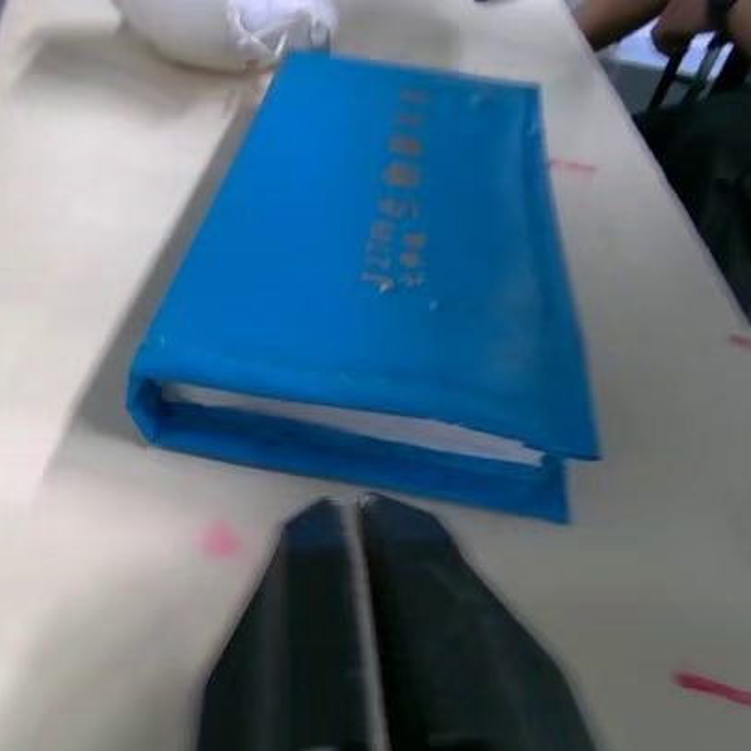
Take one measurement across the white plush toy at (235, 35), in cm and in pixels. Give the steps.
Actual size ≈ 6.9 cm
Endpoints: (140, 35), (331, 35)
Size in the image = 331 - 140 = 191 px
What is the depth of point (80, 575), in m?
0.132
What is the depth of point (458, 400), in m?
0.124
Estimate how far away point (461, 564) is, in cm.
7.6
